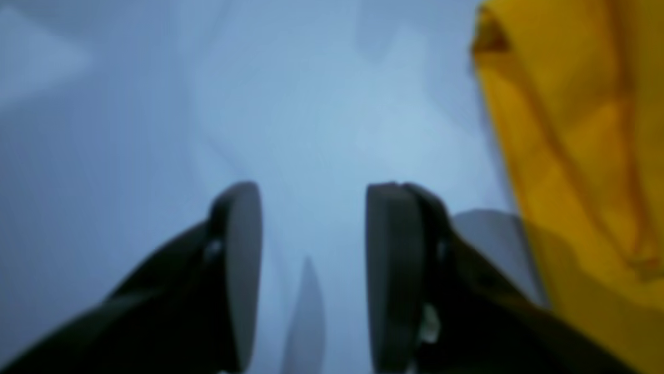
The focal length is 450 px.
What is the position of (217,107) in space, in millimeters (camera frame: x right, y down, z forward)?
(-48, -33, 195)

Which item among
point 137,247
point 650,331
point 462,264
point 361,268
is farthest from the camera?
point 137,247

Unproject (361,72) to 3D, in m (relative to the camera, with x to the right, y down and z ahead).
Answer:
(0.010, -0.040, 0.164)

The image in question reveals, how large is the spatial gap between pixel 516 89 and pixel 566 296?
5.7 centimetres

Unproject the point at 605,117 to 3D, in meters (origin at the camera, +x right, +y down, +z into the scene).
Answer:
(0.068, -0.017, 0.117)

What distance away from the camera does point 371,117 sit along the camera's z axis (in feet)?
0.528

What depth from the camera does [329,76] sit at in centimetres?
17.0

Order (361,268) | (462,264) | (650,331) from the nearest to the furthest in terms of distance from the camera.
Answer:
1. (462,264)
2. (650,331)
3. (361,268)

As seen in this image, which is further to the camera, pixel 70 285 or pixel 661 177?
pixel 70 285

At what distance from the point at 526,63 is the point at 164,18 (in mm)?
162

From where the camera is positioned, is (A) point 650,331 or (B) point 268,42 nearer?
(A) point 650,331

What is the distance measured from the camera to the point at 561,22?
0.385 ft

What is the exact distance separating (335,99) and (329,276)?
0.212ft

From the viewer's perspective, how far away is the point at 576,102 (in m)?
0.116

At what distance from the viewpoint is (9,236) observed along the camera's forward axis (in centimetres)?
27.0

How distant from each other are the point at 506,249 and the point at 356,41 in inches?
3.44

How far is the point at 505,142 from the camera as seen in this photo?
0.419 ft

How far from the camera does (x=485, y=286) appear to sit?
0.084 m

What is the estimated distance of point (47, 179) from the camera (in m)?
0.252

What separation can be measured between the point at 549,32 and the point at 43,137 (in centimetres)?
25.6

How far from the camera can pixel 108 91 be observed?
22.8 centimetres

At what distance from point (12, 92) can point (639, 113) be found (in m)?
0.309

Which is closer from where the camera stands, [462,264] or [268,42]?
[462,264]
